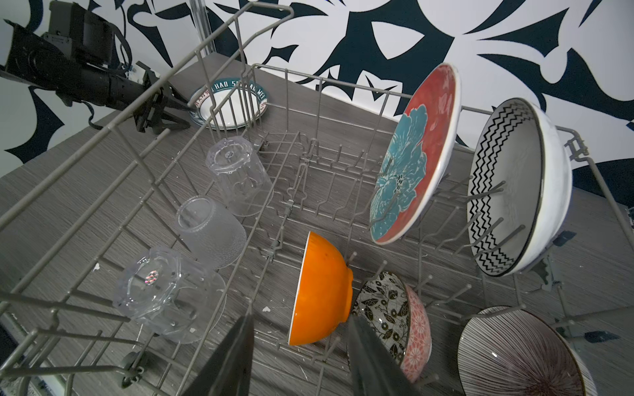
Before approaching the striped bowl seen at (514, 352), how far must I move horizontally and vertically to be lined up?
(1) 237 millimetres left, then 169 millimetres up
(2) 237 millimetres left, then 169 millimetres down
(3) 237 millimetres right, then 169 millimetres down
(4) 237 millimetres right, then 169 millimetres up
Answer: (3) 237 millimetres right, then 169 millimetres down
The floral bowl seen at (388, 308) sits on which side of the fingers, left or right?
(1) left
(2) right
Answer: (2) right
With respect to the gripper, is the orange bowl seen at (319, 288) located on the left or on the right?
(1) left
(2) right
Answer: (2) right
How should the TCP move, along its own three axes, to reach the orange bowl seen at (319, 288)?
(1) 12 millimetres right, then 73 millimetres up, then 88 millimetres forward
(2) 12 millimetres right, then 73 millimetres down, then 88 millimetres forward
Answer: (2) 12 millimetres right, then 73 millimetres down, then 88 millimetres forward
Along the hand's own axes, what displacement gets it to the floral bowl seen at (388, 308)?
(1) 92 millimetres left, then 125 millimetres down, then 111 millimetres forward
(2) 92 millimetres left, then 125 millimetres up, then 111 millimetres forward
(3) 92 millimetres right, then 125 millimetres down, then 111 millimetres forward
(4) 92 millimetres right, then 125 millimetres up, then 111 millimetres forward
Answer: (3) 92 millimetres right, then 125 millimetres down, then 111 millimetres forward
